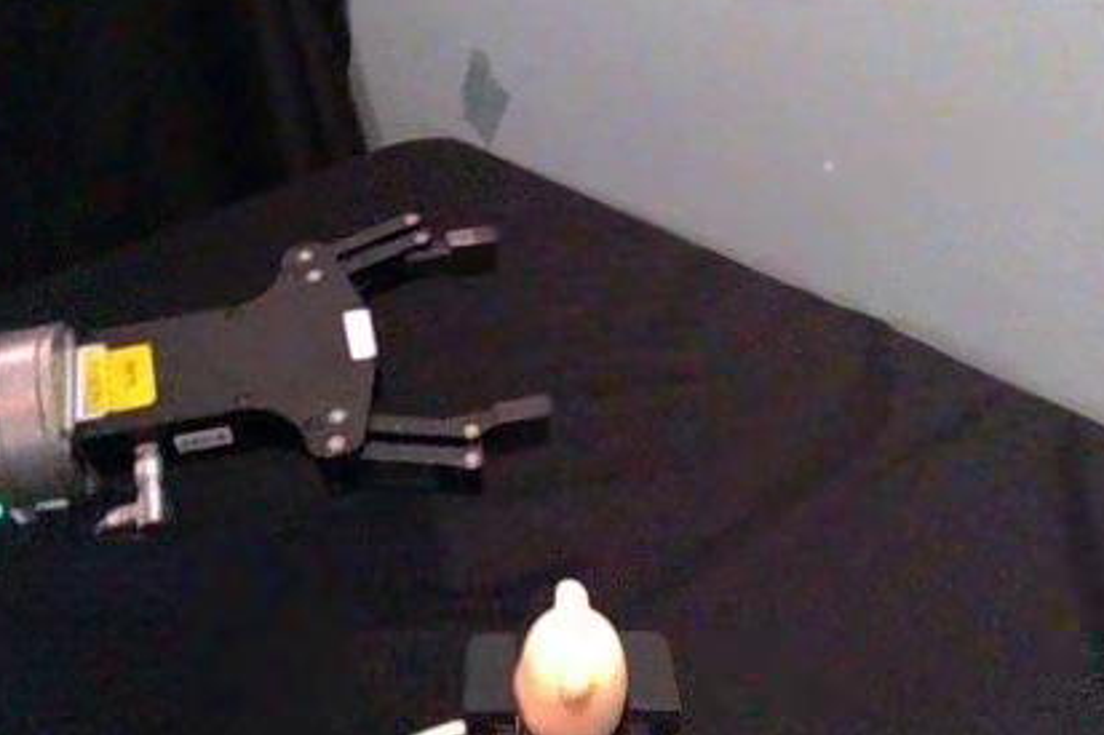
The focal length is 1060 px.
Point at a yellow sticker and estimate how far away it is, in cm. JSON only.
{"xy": [116, 380], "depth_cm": 33.5}
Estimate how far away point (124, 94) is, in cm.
90.2
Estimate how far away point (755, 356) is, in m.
0.532
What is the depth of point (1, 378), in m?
0.319
